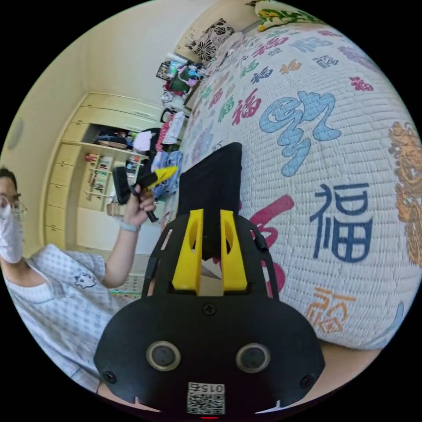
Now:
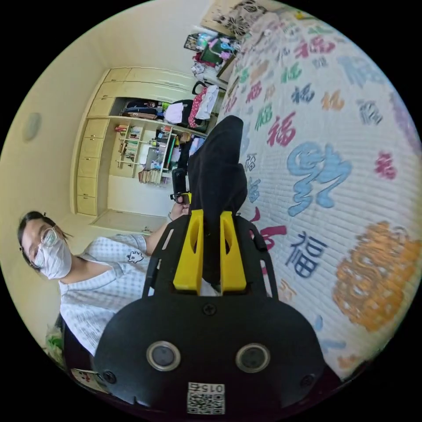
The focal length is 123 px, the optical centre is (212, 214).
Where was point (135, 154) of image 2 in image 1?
[104, 185]
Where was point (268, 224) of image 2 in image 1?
[257, 208]
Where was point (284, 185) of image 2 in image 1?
[264, 148]
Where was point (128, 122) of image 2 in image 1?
[99, 152]
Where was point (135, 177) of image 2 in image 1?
[104, 210]
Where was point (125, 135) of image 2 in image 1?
[94, 165]
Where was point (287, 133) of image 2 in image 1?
[252, 105]
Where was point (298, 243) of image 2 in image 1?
[322, 209]
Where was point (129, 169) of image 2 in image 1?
[98, 202]
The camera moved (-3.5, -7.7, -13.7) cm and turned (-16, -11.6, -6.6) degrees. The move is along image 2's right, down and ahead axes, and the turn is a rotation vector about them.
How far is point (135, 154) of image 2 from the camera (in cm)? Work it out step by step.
Same point in image 1: (104, 185)
Lens distortion: too large to triangulate
Estimated depth: about 218.9 cm
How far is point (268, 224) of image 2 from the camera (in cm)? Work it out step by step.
Same point in image 1: (257, 208)
Lens distortion: small
Without the rotation = (257, 208) rotated by (16, 11.6, 6.6) degrees = (294, 177)
Shift in y = 177 - 224 = -47 px
Pixels from centre = 177 - 214 = -37 px
Depth = (focal length * move down - pixels from centre * move ahead) / shift = (123 * (-7.7) - (-37) * (-13.7)) / (-47) = (-947.1 - 506.9) / (-47) = -1454 / (-47) = 30.9 cm
